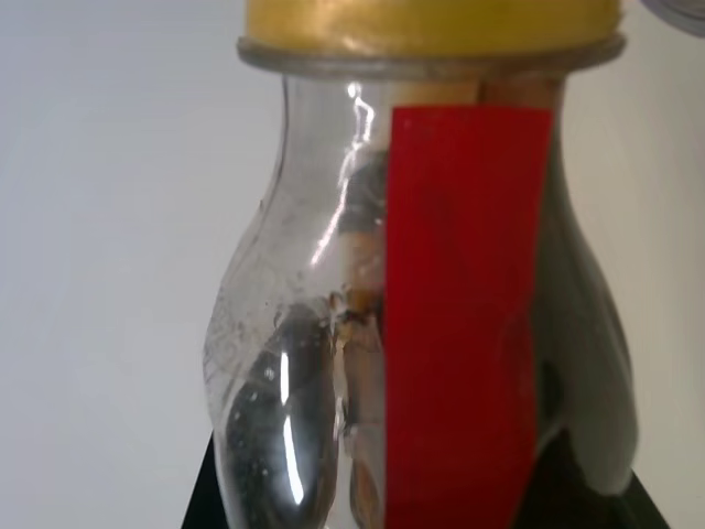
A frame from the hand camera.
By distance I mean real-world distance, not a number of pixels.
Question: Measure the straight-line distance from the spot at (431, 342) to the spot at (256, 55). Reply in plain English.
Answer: The Euclidean distance from the spot at (431, 342) to the spot at (256, 55) measures 28.2 cm.

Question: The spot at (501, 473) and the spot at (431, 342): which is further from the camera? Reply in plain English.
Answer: From the camera's viewpoint, the farther of the spot at (501, 473) and the spot at (431, 342) is the spot at (431, 342).

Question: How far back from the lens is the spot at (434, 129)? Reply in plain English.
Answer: The camera is separated from the spot at (434, 129) by 18.4 cm.

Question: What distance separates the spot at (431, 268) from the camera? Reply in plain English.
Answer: The distance from the camera to the spot at (431, 268) is 15.5 cm.

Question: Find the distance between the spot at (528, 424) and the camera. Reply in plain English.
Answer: The spot at (528, 424) has a depth from the camera of 7.2 cm.

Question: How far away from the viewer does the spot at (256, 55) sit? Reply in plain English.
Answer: The distance between the lens and the spot at (256, 55) is 31.3 cm.

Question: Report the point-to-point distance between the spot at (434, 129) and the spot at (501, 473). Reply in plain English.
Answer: The Euclidean distance from the spot at (434, 129) to the spot at (501, 473) measures 15.2 cm.

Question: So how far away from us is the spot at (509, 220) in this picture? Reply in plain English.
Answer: Seen from the camera, the spot at (509, 220) lies at a depth of 19.4 cm.

